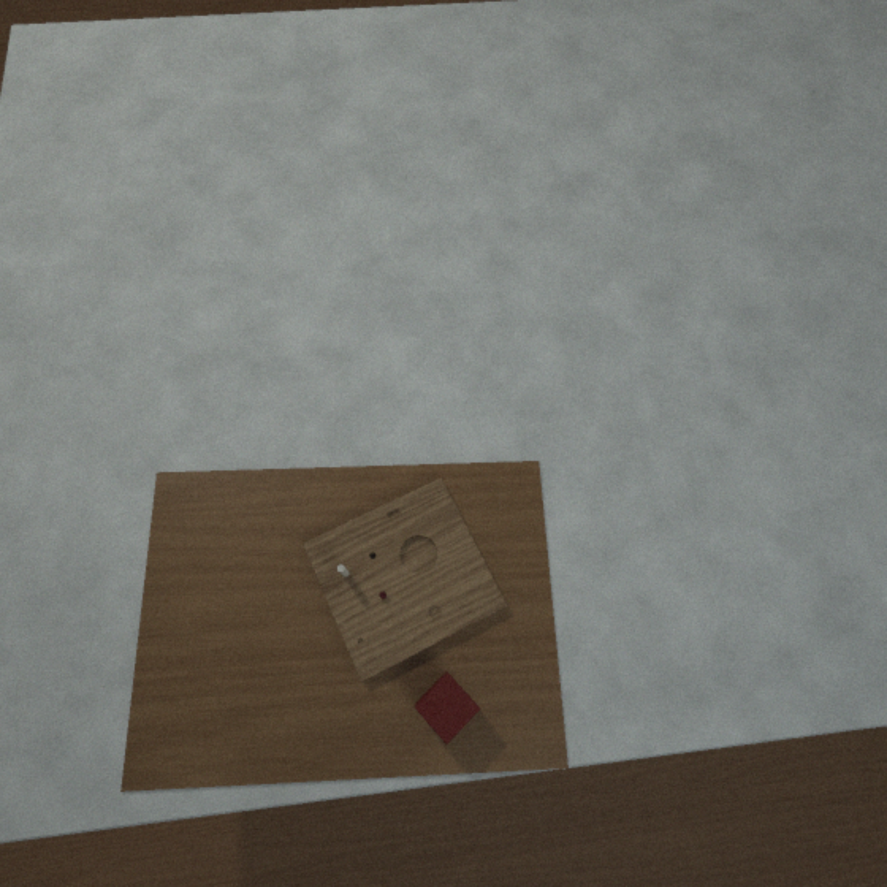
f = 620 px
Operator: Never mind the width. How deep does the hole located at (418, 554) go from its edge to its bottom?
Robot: approximately 0.6cm
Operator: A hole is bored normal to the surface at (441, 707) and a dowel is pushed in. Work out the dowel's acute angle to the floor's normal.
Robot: approximately 0 degrees
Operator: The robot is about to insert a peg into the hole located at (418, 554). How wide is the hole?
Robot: approximately 3.5cm
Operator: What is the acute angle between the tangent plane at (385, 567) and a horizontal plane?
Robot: approximately 0 degrees
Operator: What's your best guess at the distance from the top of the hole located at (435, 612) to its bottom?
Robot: approximately 0.3cm
